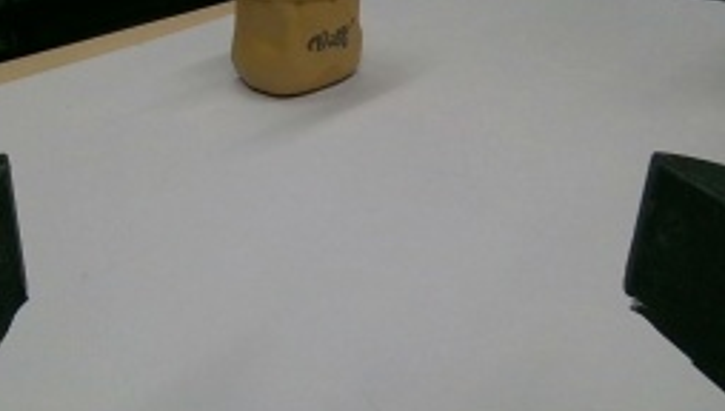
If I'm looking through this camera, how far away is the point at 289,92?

about 37.5cm

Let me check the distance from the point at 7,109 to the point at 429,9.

about 34.3cm

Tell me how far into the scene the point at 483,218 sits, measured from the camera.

about 27.9cm

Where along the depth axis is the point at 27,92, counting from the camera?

about 37.9cm

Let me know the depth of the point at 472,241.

about 26.6cm

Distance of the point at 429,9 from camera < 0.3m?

no

